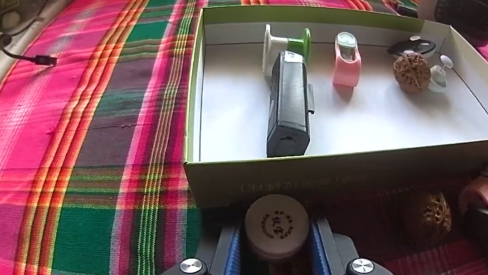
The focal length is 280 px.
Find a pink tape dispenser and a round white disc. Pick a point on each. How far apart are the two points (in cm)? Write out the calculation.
Pink tape dispenser: pixel (346, 59), depth ≈ 18.8 cm
Round white disc: pixel (276, 226), depth ≈ 10.7 cm
Difference in the image plane ≈ 10.4 cm
Depth difference = 18.8 - 10.7 = 8.1 cm
Total distance = √(difference in the image plane² + depth difference²) = √(10.4² + 8.1²) = 13.2 cm
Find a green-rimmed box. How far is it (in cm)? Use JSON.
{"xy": [321, 180], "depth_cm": 12.0}
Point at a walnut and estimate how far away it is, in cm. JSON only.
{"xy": [411, 72], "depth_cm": 18.5}
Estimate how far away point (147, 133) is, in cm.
15.6
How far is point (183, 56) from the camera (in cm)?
20.7
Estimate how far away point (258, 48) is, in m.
0.215
